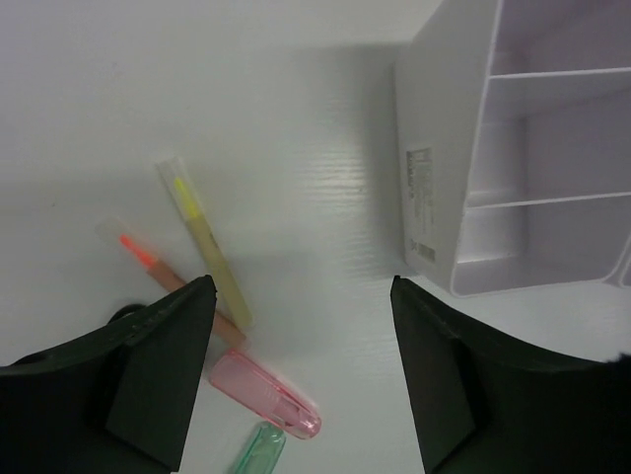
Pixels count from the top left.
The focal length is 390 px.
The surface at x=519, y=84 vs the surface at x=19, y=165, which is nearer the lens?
the surface at x=519, y=84
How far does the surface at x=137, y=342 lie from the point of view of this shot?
approximately 0.087 meters
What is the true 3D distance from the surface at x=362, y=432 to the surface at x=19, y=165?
approximately 0.284 meters
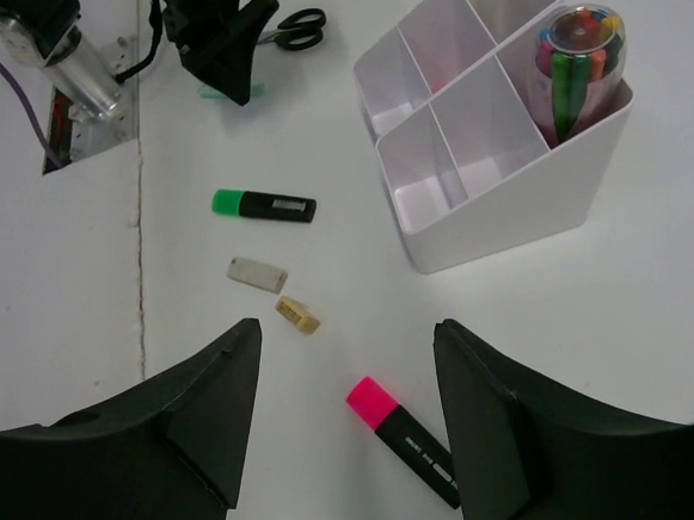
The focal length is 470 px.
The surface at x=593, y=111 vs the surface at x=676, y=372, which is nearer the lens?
the surface at x=593, y=111
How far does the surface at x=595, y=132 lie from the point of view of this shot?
approximately 0.270 meters
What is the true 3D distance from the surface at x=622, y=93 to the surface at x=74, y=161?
approximately 0.570 meters
